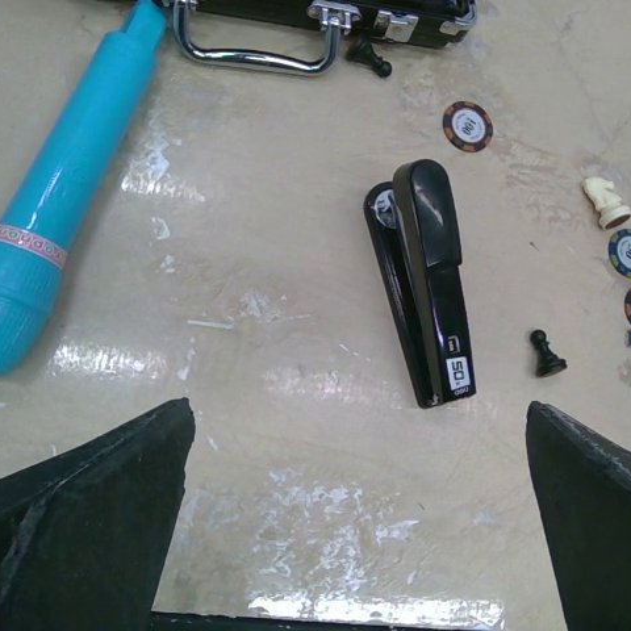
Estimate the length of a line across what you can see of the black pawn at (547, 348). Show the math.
True span ≈ 3.2 cm
Edges: (544, 330), (552, 374)
Span in the image = √((552 − 544)² + (374 − 330)²) = 45 px
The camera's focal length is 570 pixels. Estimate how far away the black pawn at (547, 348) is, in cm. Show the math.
Depth = focal length × true span ÷ span in the image = 570 × 3.2 ÷ 45 = 40.5 cm
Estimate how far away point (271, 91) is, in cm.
37.5
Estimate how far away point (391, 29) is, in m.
0.38
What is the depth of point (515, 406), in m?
0.39
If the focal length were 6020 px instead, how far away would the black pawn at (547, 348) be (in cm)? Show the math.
Depth = focal length × true span ÷ span in the image = 6020 × 3.2 ÷ 45 = 428.1 cm
